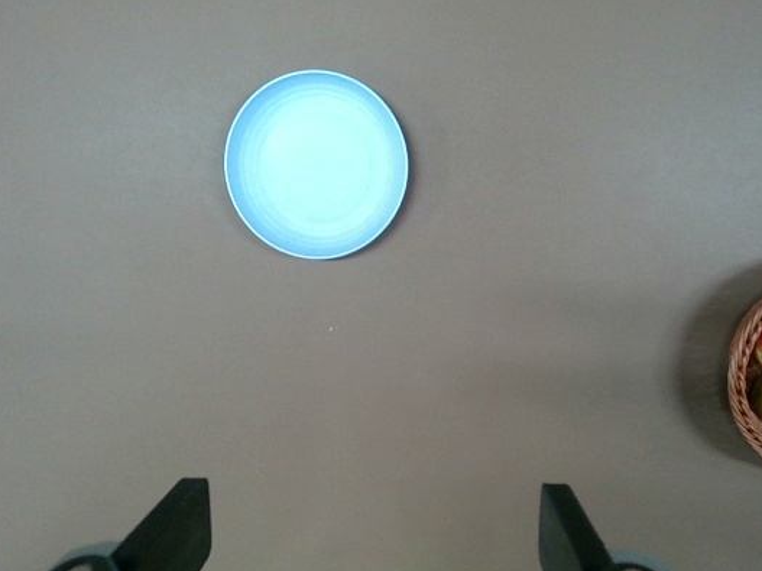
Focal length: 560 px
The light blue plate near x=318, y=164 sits 62.0 centimetres from the camera.
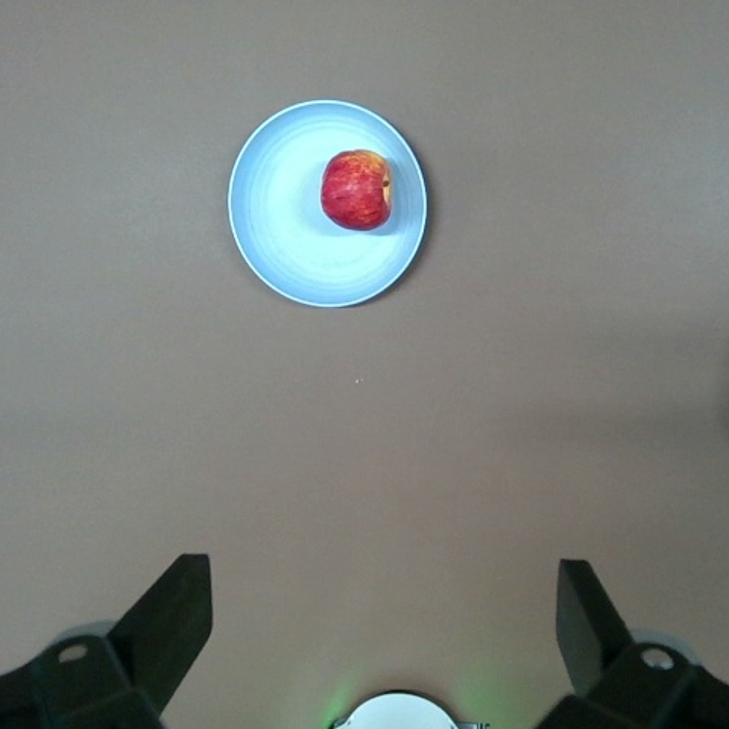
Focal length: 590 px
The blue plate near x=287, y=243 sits 60.9 centimetres from the camera.
